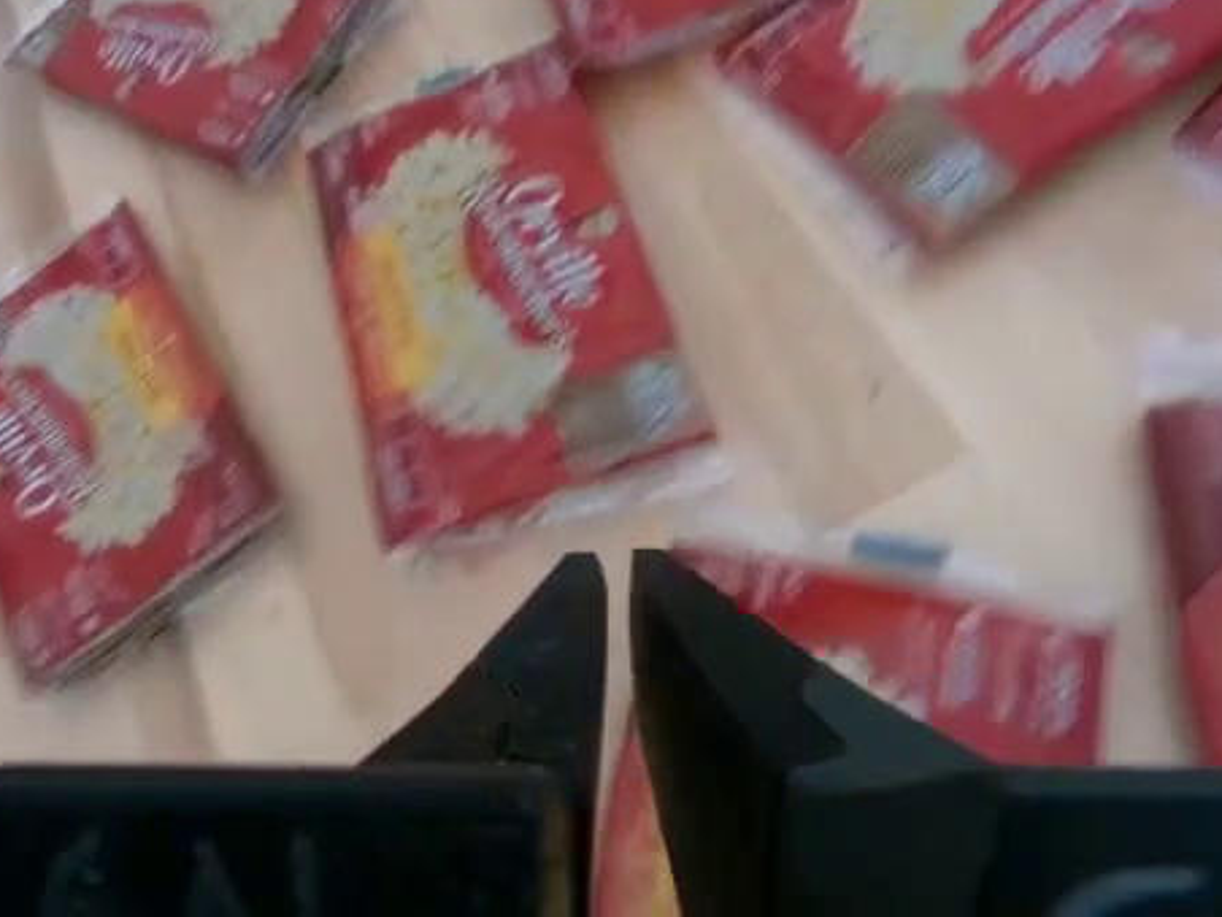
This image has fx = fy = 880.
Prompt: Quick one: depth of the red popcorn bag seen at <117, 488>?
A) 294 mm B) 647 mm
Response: A

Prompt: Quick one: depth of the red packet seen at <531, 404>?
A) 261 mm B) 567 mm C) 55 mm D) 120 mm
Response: A

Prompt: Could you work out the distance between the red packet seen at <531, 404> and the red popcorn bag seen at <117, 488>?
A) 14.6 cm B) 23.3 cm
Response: A

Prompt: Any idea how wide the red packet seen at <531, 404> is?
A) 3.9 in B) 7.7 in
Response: A

